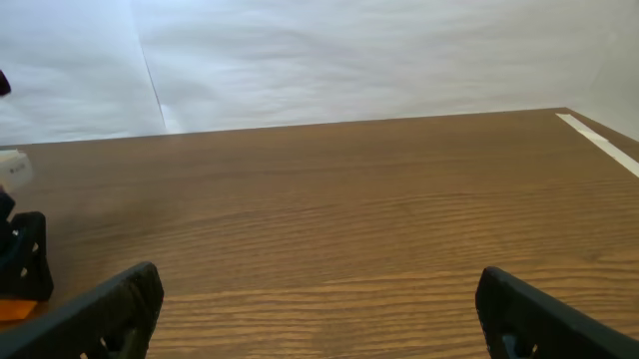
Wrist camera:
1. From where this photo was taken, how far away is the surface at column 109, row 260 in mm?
344 millimetres
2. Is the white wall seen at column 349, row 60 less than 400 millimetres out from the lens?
No
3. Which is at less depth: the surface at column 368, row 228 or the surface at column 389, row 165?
The surface at column 368, row 228
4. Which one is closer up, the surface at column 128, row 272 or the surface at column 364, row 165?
The surface at column 128, row 272
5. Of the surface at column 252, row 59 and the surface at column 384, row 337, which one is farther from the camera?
The surface at column 252, row 59
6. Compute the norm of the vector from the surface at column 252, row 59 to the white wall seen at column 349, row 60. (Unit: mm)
168 millimetres
